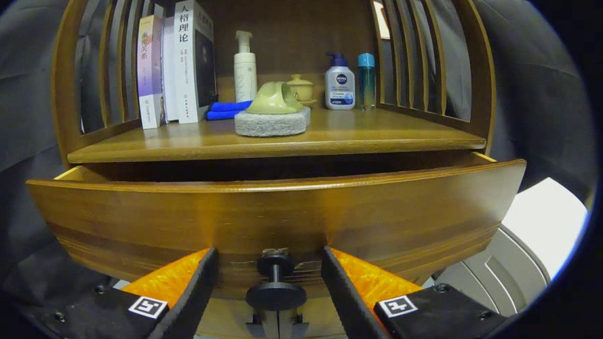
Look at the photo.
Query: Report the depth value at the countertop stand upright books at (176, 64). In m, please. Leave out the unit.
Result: 0.278
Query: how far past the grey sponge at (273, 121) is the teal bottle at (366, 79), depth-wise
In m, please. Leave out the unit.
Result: 0.210
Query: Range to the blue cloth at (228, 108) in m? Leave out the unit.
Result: 0.337
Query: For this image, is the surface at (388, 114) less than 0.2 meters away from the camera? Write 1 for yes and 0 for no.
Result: 0
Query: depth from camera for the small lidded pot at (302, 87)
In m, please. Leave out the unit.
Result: 0.399
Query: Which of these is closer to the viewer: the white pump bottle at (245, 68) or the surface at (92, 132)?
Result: surface at (92, 132)
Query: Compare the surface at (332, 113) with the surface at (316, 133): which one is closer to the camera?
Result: surface at (316, 133)
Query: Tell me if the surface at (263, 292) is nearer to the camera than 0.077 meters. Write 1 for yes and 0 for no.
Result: 0
